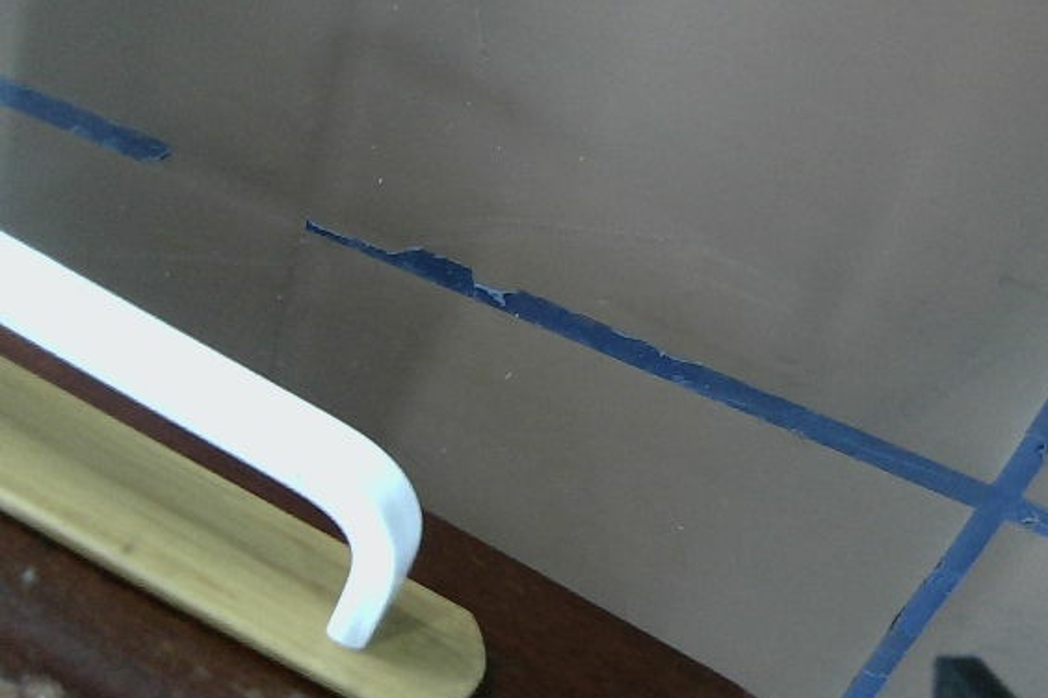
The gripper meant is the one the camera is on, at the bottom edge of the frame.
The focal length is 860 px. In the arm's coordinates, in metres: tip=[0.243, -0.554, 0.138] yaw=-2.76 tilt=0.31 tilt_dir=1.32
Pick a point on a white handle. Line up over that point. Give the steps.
White handle: pixel (56, 309)
Spot straight below the gripper: (709, 397)
Gap right in the picture ≈ -0.100 m
Gap up in the picture ≈ 0.071 m
Picture right, in the arm's axes = (cos(yaw), sin(yaw)) = (cos(-2.76), sin(-2.76)) = (-0.928, -0.372)
Picture up, in the arm's axes = (-sin(yaw), cos(yaw)) = (0.372, -0.928)
Move = gap right × picture right + gap up × picture up = -0.100 × (-0.928, -0.372) + 0.071 × (0.372, -0.928) = (0.119, -0.029) m
Goal = tip + move = (0.243, -0.554) + (0.119, -0.029) = (0.362, -0.583) m
Distance to move = √(0.119² + (-0.029)²) = 0.122 m
Lined up to begin with (within 0.02 m)? 0.122 ≥ 0.02, so no
